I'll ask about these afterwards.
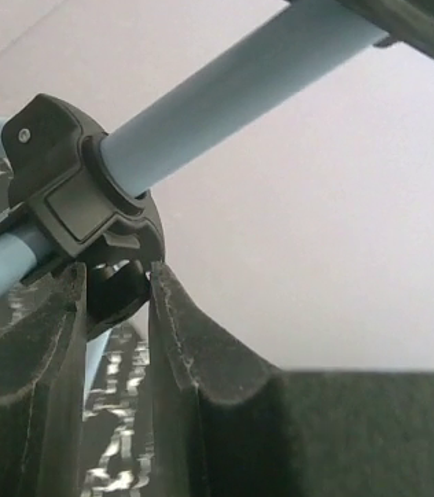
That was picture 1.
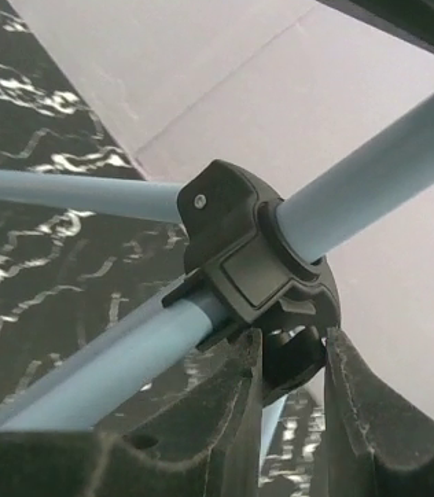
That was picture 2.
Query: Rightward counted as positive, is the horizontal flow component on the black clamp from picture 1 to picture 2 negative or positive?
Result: positive
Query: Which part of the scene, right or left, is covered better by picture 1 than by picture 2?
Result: right
